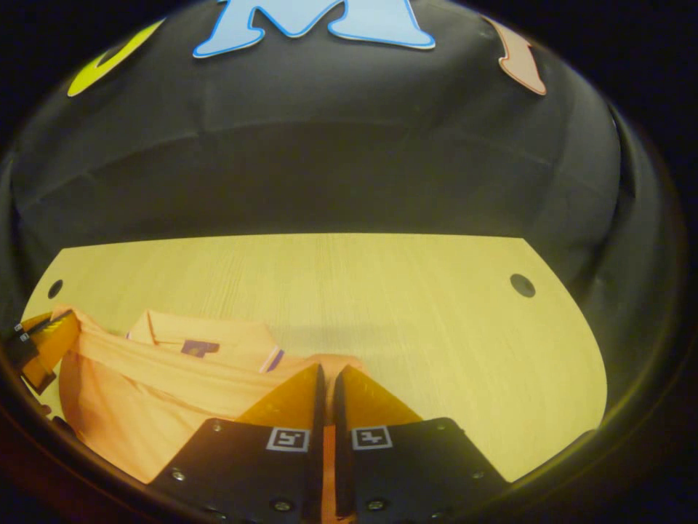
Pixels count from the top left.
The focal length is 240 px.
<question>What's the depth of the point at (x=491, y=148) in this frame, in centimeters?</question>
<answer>about 28.0 centimeters</answer>
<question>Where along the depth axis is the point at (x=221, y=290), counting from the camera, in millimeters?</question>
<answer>about 276 millimeters</answer>
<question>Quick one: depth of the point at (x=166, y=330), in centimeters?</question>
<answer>about 18.7 centimeters</answer>
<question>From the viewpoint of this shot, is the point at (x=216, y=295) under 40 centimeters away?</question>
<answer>yes</answer>
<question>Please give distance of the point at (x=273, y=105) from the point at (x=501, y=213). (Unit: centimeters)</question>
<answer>about 45.4 centimeters</answer>
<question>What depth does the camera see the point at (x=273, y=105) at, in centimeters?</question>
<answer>about 21.1 centimeters</answer>
